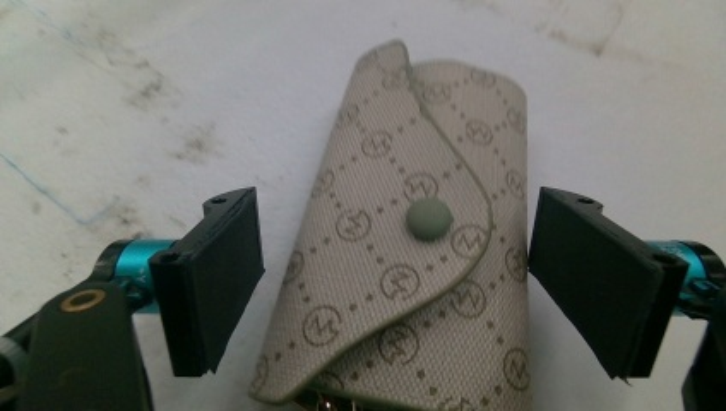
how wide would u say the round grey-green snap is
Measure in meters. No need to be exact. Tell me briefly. About 0.01 m.
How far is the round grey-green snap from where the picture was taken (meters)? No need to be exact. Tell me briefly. That's 0.09 m.
